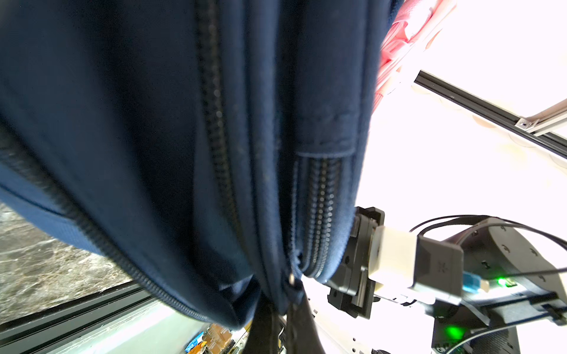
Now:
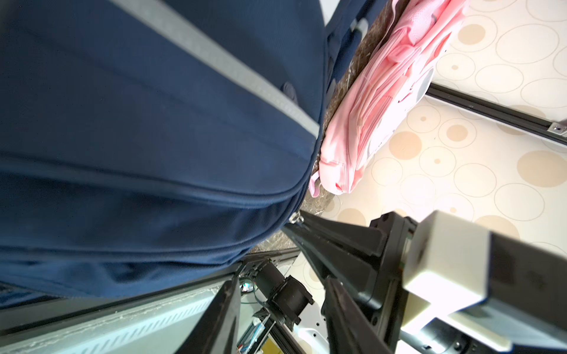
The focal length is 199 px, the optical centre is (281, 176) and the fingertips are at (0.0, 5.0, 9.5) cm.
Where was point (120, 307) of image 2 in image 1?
[103, 322]
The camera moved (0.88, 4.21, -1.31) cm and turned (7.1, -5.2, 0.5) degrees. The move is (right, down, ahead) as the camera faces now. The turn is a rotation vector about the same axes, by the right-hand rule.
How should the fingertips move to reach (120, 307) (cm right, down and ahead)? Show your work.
In image 1: (103, 322)
Lens distortion: small
Corrected for the turn = (103, 322) rotated by (-7.1, 5.2, -0.5) degrees = (119, 352)
Shift in y = 352 - 307 = 45 px
Pixels from centre = 352 - 176 = 176 px
Depth = (focal length * move down - pixels from centre * move ahead) / shift = (199 * 4.21 - 176 * (-1.31)) / 45 = (837.79 - (-230.56)) / 45 = 1068.35 / 45 = 23.7 cm
Right of the camera ≈ -19.3 cm
Down from the camera ≈ 14.8 cm
Offset = (right, down, depth) - fingertips = (-19.3, 14.8, 23.7) - (0.0, 5.0, 9.5) = (-19.3, 9.8, 14.2) cm
If I closed now, would that point be between the fingertips? no
